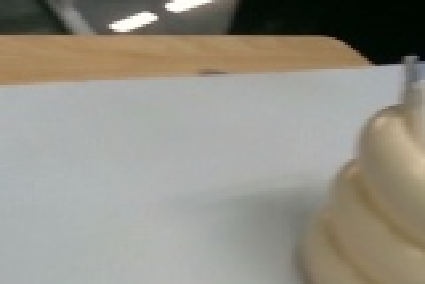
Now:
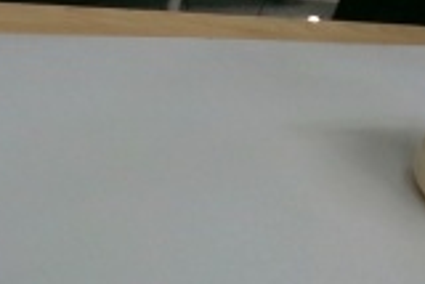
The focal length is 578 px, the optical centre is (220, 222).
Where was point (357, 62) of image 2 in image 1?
[250, 98]
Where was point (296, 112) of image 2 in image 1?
[177, 179]
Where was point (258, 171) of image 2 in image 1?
[127, 274]
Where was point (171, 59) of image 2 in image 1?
[32, 115]
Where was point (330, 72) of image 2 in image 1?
[219, 117]
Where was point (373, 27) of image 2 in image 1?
[271, 41]
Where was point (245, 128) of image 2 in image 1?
[115, 211]
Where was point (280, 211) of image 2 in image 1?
out of view
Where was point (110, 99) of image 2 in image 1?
out of view
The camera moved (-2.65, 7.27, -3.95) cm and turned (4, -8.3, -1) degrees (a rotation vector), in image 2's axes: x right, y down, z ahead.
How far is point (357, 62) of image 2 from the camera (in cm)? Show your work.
Match in image 1: (250, 98)
Lens distortion: small
Without the rotation = (250, 98) rotated by (-4, 8.3, 1) degrees = (336, 139)
Parallax in y = 139 - 62 = 77 px
Pixels from centre = 139 - 222 = -83 px
Depth = (focal length * move down - pixels from centre * move ahead) / parallax = (578 * 7.27 - (-83) * (-3.95)) / 77 = (4202.06 - 327.85) / 77 = 3874.21 / 77 = 50.3 cm
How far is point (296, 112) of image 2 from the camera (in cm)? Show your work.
Match in image 1: (177, 179)
Lens distortion: small
Without the rotation = (177, 179) rotated by (-4, 8.3, 1) degrees = (261, 219)
Parallax in y = 219 - 112 = 107 px
Pixels from centre = 219 - 222 = -3 px
Depth = (focal length * move down - pixels from centre * move ahead) / parallax = (578 * 7.27 - (-3) * (-3.95)) / 107 = (4202.06 - 11.85) / 107 = 4190.21 / 107 = 39.2 cm
